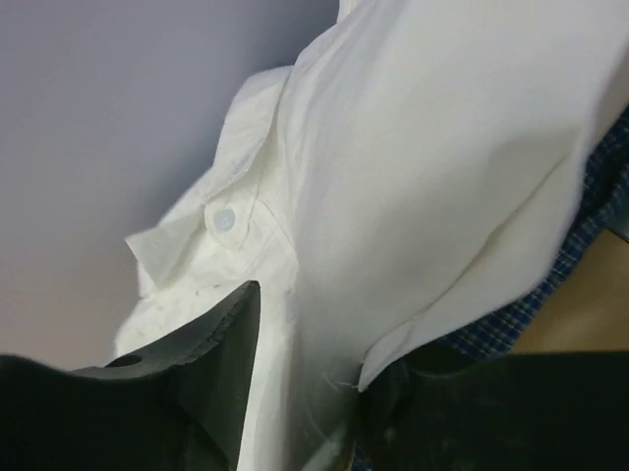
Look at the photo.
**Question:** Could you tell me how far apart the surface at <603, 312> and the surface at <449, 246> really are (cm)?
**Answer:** about 11.2cm

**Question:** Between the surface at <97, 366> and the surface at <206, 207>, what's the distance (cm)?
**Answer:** about 24.8cm

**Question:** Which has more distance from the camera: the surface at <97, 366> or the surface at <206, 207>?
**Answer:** the surface at <97, 366>

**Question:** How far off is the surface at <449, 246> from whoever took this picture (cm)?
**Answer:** about 9.3cm

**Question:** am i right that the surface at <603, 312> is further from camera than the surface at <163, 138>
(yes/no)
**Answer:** no

